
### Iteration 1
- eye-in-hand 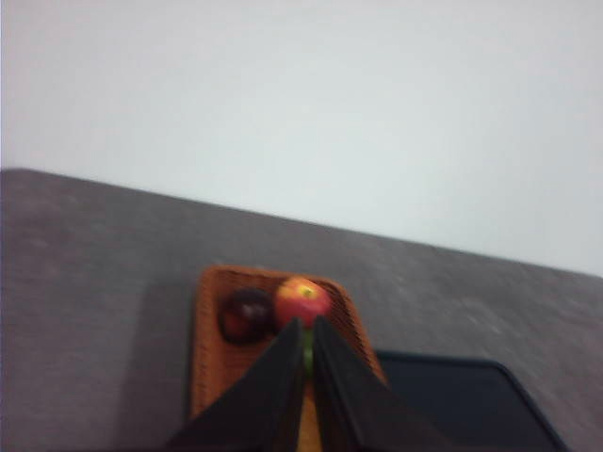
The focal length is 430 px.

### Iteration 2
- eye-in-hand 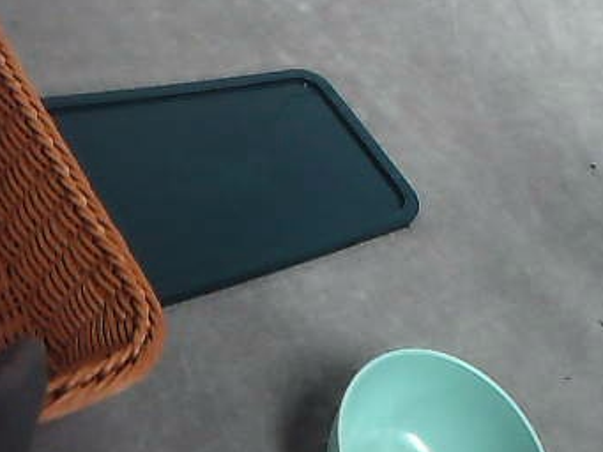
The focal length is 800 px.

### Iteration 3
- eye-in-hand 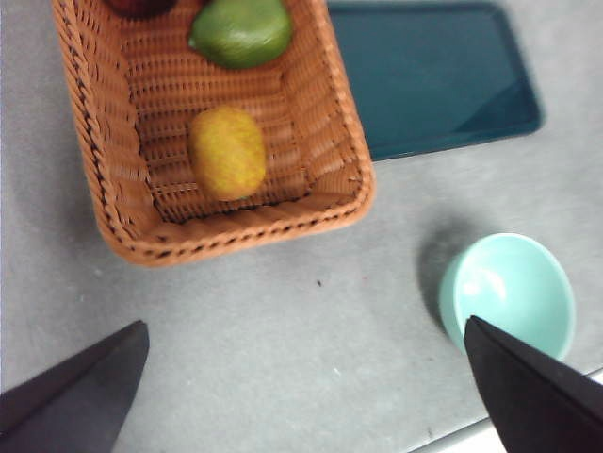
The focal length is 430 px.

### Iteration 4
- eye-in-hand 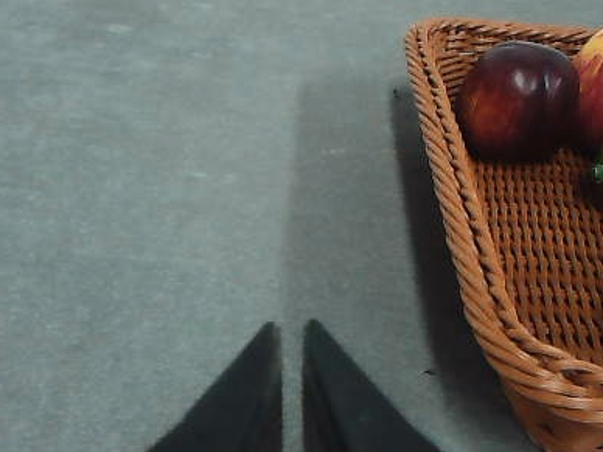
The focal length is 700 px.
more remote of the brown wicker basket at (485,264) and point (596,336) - Point (596,336)
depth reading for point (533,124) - 366 mm
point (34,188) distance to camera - 355 mm
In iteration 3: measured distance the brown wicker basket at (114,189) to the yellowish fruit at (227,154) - 78 mm
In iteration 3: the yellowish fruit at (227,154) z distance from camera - 305 mm
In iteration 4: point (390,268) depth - 329 mm
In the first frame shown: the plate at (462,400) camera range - 546 mm
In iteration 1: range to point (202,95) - 710 mm
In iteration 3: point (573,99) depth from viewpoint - 505 mm
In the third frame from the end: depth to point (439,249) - 584 mm
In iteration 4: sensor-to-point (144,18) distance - 550 mm
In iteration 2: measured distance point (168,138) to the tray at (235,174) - 51 mm
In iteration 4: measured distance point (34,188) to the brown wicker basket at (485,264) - 229 mm
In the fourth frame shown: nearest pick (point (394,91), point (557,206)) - Point (557,206)
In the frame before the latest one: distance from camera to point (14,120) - 319 mm
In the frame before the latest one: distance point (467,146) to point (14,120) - 402 mm
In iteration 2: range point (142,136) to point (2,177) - 119 mm
